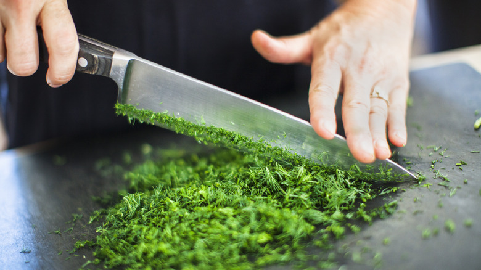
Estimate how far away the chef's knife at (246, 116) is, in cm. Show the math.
Edge pixels: (80, 47), (417, 178)
True span across the line of sight ~ 28.2 cm
Span in pixels = sqrt((417 - 80)**2 + (178 - 47)**2) = 362 px
Focal length ~ 860 px
Distance = focal length * true span / span in pixels = 860 * 28.2 / 362 = 67.0 cm
